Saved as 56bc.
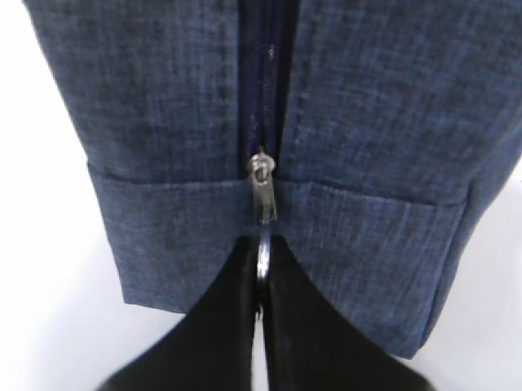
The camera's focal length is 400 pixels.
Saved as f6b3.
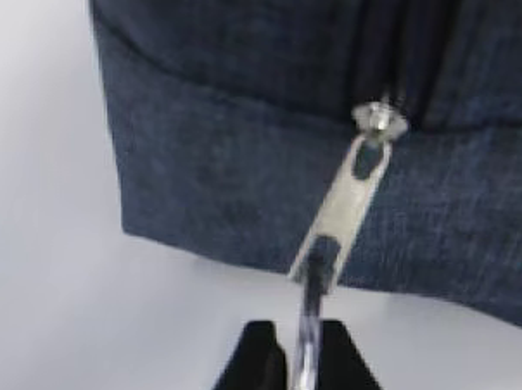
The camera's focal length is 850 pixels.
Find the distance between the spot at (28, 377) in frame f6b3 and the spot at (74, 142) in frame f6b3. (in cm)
6.5 cm
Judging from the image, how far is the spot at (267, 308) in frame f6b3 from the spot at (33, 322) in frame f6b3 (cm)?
5.9 cm
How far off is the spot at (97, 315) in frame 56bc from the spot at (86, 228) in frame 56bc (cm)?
5.8 cm
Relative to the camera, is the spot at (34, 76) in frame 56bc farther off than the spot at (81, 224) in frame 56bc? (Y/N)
Y
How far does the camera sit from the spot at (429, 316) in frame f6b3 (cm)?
19.0 cm
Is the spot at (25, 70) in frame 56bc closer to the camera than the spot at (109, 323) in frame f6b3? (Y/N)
N
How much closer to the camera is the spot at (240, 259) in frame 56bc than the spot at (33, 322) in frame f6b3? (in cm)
11.2 cm
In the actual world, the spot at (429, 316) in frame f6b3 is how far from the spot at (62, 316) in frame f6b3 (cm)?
8.9 cm
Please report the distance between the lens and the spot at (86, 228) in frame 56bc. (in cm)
23.1 cm
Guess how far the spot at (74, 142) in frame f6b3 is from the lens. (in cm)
23.5 cm
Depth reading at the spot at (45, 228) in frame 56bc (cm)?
23.9 cm
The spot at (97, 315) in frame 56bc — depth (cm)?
19.4 cm
